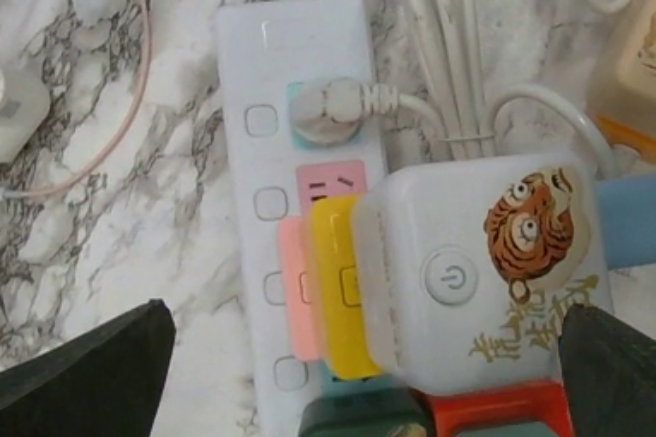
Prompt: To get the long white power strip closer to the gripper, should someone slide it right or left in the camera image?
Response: Right

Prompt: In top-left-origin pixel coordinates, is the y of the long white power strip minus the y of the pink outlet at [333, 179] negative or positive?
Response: Negative

